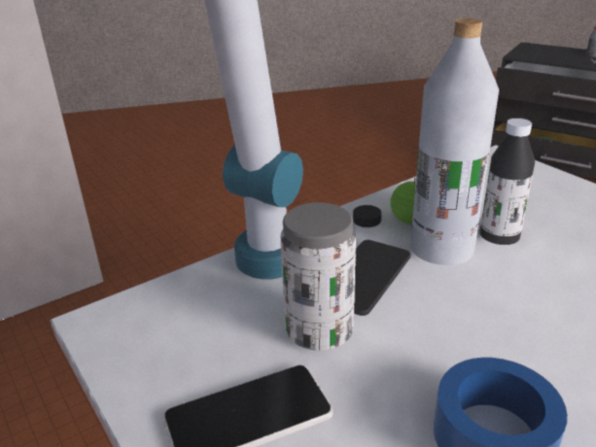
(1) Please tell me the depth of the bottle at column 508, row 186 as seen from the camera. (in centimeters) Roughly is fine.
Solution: Roughly 80 centimetres.
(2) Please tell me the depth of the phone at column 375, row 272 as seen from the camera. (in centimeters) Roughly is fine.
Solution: Roughly 78 centimetres.
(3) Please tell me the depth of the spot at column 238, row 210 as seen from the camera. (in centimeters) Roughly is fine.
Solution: Roughly 249 centimetres.
